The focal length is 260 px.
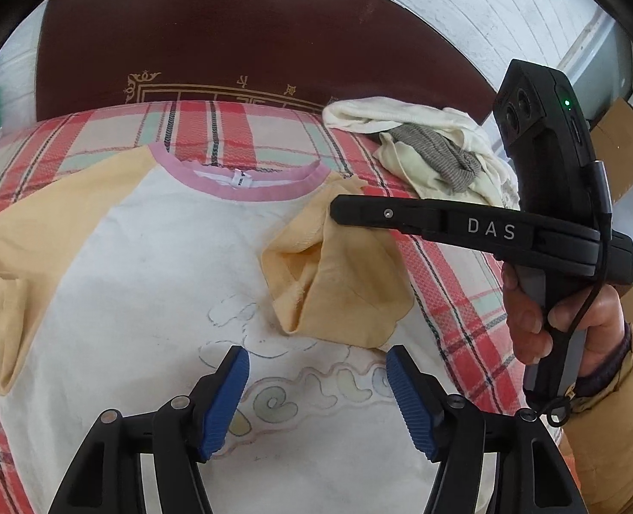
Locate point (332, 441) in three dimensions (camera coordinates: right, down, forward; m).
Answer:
(0.008, 0.096, 0.115)

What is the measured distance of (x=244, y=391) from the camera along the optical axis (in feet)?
0.38

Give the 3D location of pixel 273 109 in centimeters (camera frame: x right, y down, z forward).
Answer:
(-5.9, -20.6, 32.5)

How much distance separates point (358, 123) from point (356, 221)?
28.2 centimetres

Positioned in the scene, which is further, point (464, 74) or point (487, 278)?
point (464, 74)

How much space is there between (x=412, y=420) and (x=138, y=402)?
0.394 ft

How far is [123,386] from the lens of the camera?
9.1 centimetres

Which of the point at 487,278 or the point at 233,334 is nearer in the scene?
the point at 233,334

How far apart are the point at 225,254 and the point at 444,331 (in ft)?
0.63

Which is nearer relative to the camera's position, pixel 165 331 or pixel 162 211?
pixel 165 331

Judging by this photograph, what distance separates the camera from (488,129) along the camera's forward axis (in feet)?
1.82

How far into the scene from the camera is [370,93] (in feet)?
1.23

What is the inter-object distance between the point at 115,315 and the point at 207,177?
122 mm

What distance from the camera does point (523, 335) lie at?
0.365 ft

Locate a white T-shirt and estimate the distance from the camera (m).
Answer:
(146, 289), 0.124 m

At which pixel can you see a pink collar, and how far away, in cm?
(240,187), 20.1 cm

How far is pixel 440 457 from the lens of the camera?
53 millimetres

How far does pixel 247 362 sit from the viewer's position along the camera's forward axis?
0.11 meters

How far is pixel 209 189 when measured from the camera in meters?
0.18
